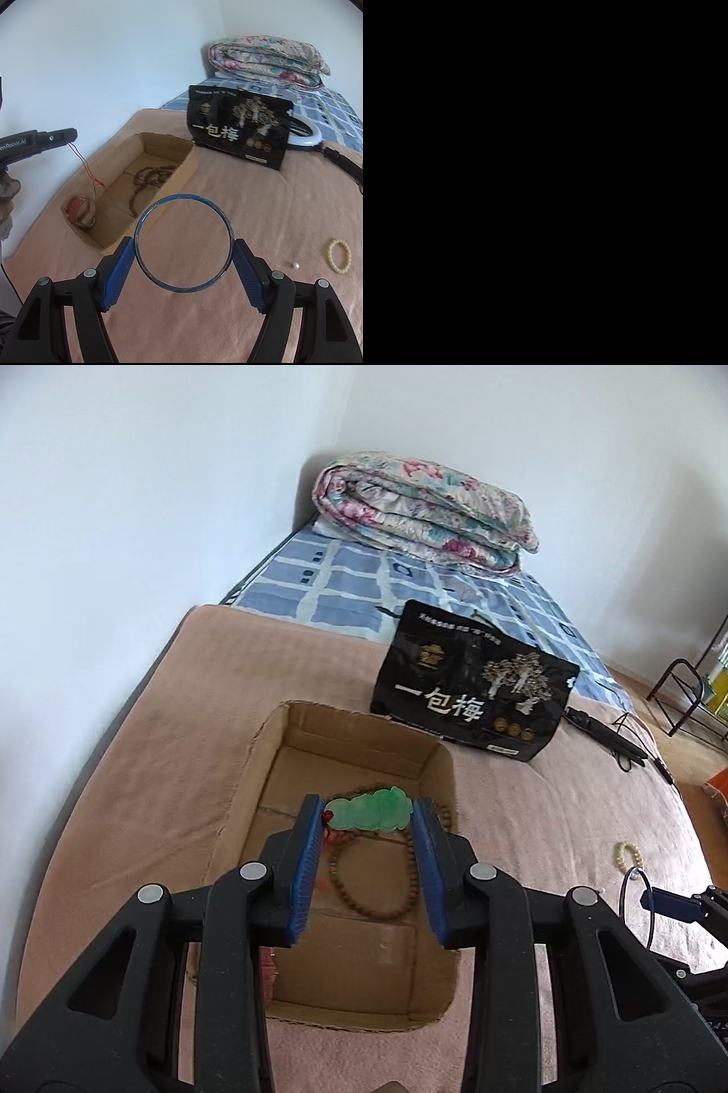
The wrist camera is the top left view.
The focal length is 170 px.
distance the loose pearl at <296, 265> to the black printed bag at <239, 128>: 280 mm
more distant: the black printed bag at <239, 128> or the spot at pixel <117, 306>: the black printed bag at <239, 128>
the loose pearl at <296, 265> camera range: 189 mm
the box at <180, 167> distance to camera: 287 mm
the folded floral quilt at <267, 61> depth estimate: 726 mm
